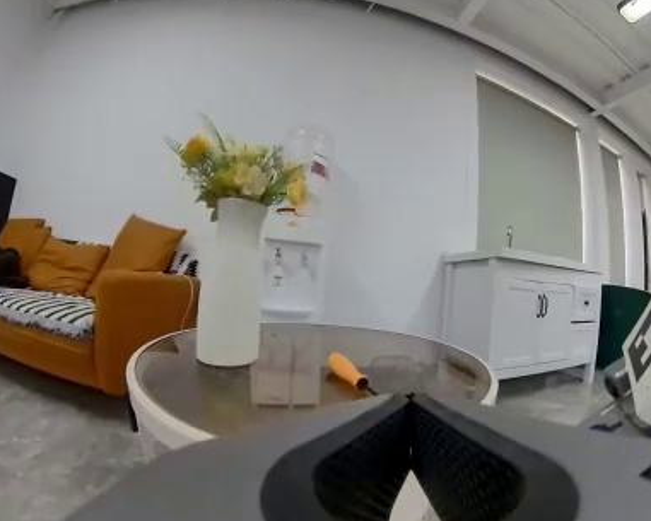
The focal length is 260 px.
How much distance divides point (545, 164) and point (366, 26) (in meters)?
2.01

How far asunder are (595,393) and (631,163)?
3542 millimetres

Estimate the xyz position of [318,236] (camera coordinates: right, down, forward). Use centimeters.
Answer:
(-3.2, -10.7, 117.6)

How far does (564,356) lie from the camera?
1.01 meters

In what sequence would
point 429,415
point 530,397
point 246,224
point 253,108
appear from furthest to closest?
1. point 253,108
2. point 530,397
3. point 246,224
4. point 429,415

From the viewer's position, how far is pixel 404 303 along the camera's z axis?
4.911 feet

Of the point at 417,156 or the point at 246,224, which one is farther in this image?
the point at 417,156

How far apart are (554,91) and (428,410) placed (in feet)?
11.20

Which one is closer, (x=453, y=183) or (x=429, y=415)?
(x=429, y=415)

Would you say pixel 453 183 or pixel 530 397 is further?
pixel 453 183

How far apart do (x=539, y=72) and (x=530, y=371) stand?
9.600 feet

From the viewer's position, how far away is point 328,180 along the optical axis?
131.6cm

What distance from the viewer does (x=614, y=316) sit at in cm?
104.8

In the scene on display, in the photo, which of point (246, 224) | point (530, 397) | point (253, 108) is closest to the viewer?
point (246, 224)

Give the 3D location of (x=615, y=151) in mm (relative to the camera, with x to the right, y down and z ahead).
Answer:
(3625, -1534, 1816)

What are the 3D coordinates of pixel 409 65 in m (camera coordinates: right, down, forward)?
(0.538, -1.499, 1.622)

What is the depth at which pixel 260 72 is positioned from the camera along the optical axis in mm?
1565

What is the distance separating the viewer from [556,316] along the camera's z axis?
40.21 inches

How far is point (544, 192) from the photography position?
169.9 centimetres

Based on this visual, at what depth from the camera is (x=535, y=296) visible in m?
1.02

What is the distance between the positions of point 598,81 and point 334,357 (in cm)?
361.3

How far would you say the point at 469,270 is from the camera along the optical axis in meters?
1.25

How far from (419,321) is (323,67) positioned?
1832mm
